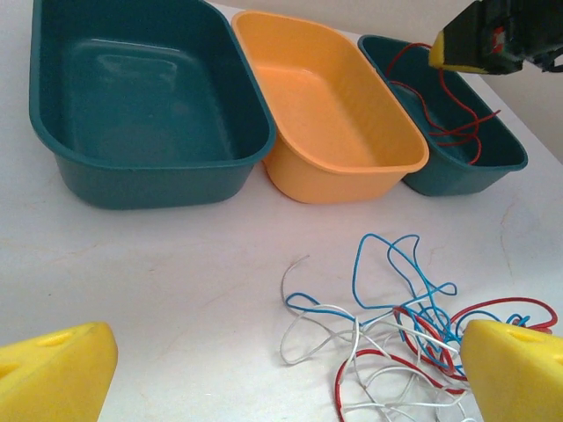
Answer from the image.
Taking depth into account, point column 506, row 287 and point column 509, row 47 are 9.1 inches apart.
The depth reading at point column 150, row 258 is 9.7 inches.
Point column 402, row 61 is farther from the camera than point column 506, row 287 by 6.1 inches.
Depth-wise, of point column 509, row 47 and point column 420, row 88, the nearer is point column 509, row 47.
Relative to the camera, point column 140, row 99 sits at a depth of 13.1 inches.
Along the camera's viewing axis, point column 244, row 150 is 12.3 inches out.
